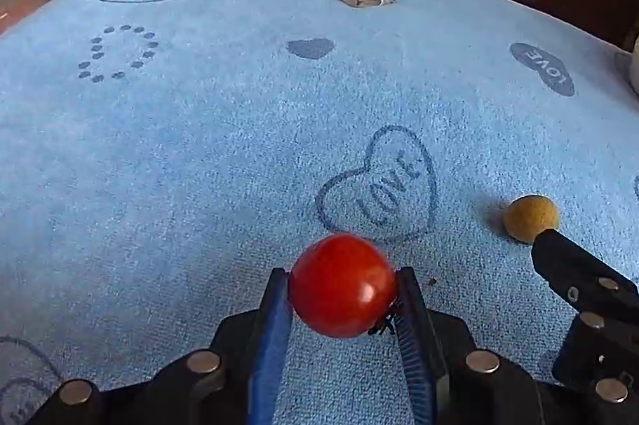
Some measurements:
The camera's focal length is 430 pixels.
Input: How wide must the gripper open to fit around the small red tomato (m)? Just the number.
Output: 0.027
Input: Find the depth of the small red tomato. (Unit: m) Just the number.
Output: 0.106
